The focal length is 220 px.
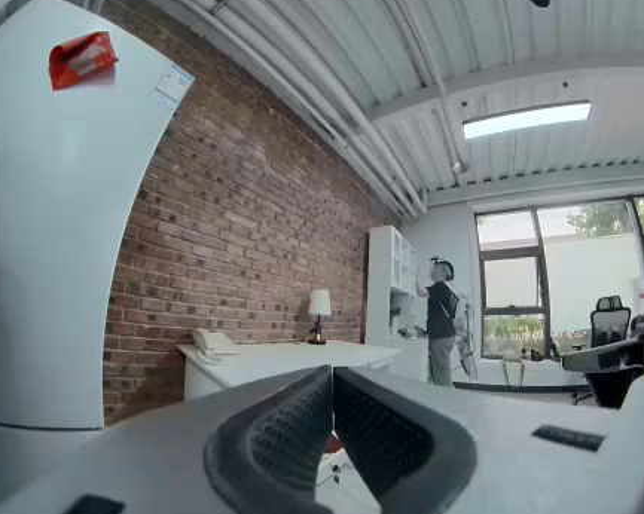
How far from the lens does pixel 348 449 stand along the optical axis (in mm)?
87

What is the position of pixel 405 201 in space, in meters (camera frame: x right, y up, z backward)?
(1.110, 0.751, -2.853)

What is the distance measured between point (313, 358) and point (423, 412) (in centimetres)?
106.8

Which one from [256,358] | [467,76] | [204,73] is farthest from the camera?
[467,76]

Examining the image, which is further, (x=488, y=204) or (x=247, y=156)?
(x=488, y=204)

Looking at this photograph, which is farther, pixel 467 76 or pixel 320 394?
pixel 467 76

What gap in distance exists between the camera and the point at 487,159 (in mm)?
2367

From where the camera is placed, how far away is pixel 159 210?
2.920ft

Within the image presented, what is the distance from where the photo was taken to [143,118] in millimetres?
366

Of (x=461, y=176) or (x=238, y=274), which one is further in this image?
(x=461, y=176)

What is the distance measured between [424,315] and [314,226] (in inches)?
79.14

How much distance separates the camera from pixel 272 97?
1.474 m

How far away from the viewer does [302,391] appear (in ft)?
0.279

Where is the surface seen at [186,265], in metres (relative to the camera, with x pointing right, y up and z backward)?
(-0.642, -0.037, -0.978)

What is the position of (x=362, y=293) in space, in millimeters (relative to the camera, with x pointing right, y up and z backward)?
(412, -375, -2262)

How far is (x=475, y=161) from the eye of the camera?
8.013 ft

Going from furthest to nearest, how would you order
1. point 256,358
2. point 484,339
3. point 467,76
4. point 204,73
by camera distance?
point 484,339
point 467,76
point 204,73
point 256,358

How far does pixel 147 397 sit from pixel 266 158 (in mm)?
1490

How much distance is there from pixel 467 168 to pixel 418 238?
138.7 centimetres

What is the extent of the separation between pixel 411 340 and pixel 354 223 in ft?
4.125

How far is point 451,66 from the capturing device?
4.398ft

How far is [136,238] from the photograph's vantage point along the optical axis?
80.2 cm

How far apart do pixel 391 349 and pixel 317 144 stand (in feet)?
5.780
